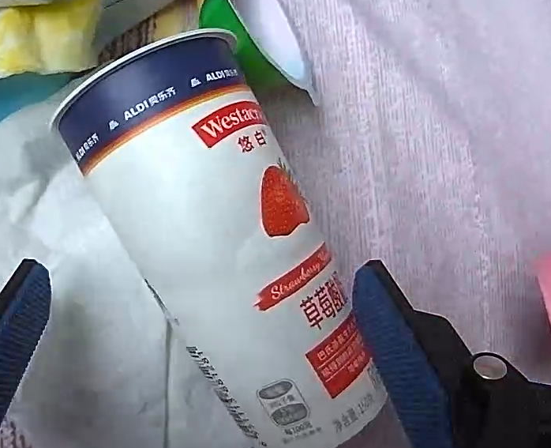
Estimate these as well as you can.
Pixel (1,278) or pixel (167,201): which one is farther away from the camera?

Pixel (1,278) sits farther back.

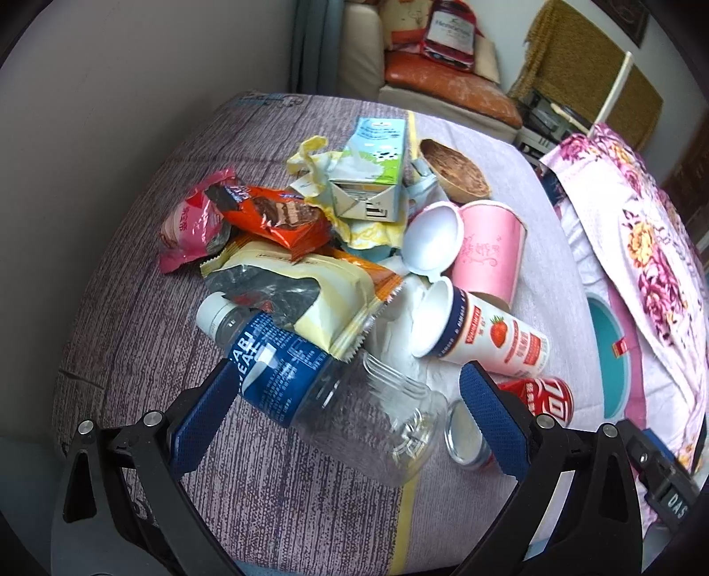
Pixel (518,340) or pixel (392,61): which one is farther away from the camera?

Pixel (392,61) sits farther back.

